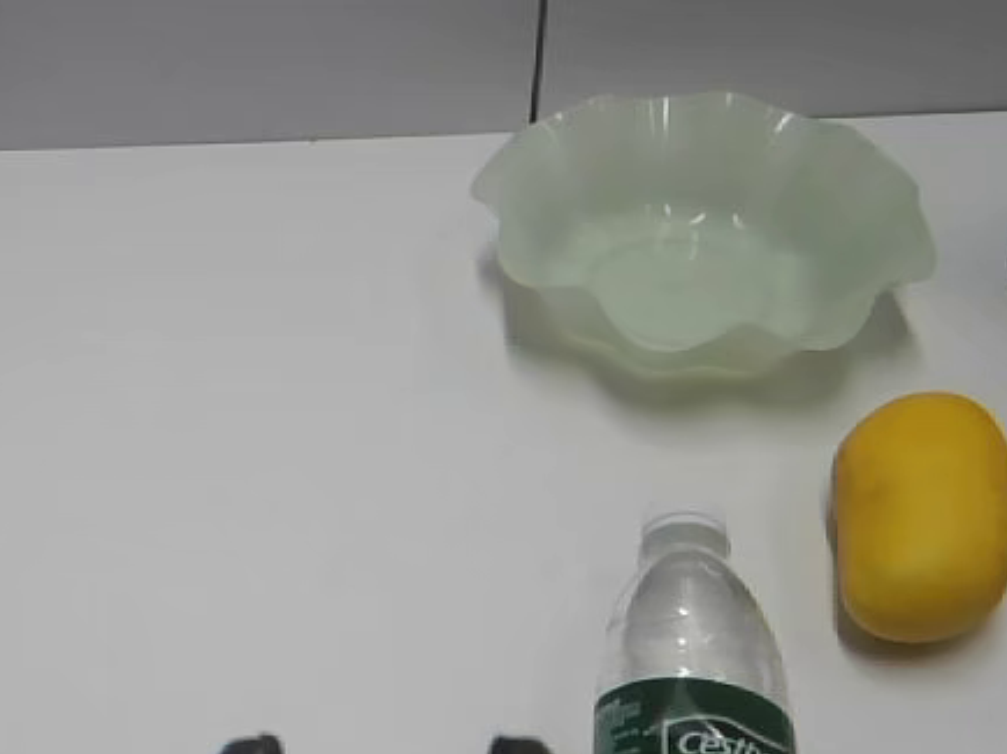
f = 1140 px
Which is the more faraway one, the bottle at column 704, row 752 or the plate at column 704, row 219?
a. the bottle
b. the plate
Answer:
b.
